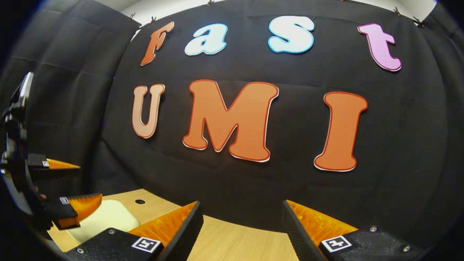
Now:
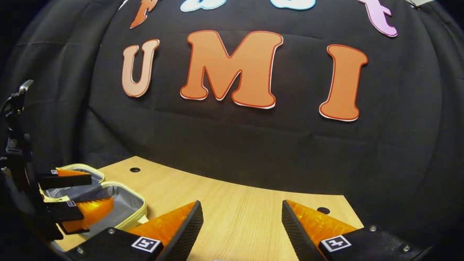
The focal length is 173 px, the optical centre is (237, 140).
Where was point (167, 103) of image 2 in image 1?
[172, 149]
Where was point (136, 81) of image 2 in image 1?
[144, 122]
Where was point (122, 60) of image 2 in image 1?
[133, 99]
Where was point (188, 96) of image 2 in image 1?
[189, 145]
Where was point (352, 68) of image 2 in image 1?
[351, 116]
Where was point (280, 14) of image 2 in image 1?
[277, 59]
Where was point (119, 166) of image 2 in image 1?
[126, 196]
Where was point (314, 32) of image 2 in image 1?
[311, 79]
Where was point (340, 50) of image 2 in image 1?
[338, 97]
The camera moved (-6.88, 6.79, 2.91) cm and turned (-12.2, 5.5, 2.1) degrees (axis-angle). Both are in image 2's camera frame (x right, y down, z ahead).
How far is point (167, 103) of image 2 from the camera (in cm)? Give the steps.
Same point in image 1: (172, 149)
Lens distortion: too large to triangulate
Depth ~ 63.1 cm
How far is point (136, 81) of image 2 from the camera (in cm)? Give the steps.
Same point in image 1: (144, 122)
Lens distortion: too large to triangulate
Depth ~ 65.0 cm
